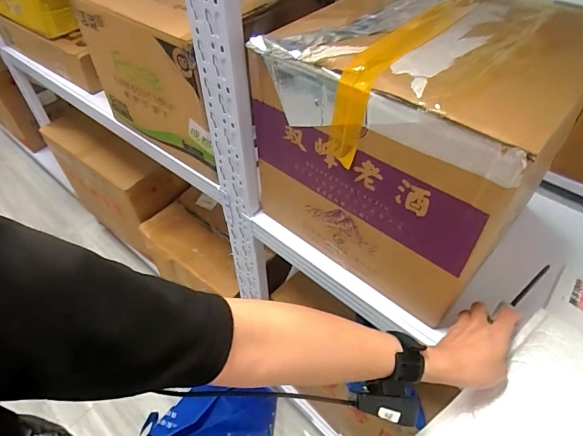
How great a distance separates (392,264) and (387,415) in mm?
194

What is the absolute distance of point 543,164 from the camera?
0.581 meters

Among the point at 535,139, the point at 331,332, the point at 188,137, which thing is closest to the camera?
the point at 535,139

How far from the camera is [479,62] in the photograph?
41.0 cm

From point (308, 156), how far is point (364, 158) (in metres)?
0.104

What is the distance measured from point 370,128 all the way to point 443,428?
0.377 metres

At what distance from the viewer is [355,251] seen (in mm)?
607

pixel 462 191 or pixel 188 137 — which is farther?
pixel 188 137

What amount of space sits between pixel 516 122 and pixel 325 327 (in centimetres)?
26.1

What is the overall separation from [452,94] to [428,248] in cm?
18.9

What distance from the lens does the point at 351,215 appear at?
557mm

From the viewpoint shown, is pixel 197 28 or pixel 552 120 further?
pixel 197 28

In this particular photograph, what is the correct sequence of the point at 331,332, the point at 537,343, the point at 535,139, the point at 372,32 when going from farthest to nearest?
the point at 537,343 → the point at 372,32 → the point at 331,332 → the point at 535,139

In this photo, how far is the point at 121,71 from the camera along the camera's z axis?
30.44 inches

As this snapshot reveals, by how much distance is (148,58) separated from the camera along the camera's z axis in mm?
691

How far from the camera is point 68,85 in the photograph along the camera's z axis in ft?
3.647

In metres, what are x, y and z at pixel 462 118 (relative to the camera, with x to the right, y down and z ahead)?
(0.155, -0.091, 0.360)

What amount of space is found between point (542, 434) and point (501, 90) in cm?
39.9

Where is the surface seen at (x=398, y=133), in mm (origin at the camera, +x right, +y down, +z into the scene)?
(112, -90, 415)

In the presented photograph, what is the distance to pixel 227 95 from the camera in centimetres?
55.6

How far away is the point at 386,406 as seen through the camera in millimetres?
439

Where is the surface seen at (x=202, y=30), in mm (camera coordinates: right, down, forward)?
(-126, -266, 536)

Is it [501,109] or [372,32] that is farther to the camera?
[372,32]
